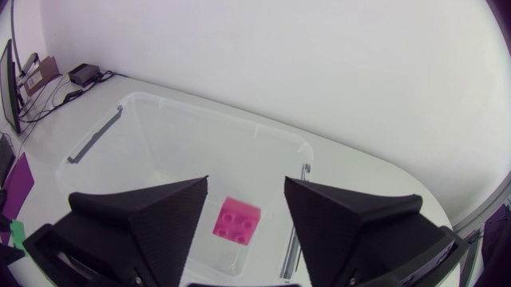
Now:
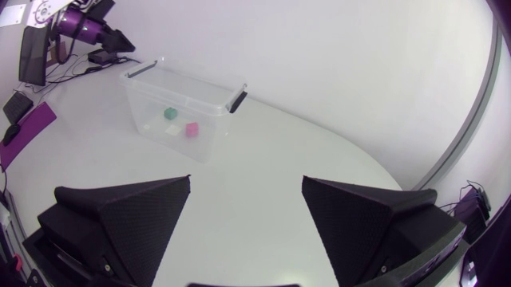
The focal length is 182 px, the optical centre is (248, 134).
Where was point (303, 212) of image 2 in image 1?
out of view
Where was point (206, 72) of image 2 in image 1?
[214, 126]
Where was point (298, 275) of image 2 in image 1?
out of view
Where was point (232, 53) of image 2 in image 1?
[253, 57]
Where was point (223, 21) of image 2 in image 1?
[232, 8]
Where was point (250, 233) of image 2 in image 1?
out of view
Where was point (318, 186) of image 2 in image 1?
on the gripper
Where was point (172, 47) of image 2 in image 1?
[162, 54]
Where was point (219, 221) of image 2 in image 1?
out of view
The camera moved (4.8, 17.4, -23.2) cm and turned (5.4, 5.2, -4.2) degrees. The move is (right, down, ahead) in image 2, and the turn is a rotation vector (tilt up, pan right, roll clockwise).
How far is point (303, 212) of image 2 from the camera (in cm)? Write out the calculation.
Same point in image 1: out of view, so can't triangulate
Estimated depth ≈ 38.1 cm
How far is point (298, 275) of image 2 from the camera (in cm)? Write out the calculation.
Same point in image 1: out of view, so can't triangulate
Estimated depth ≈ 25.9 cm
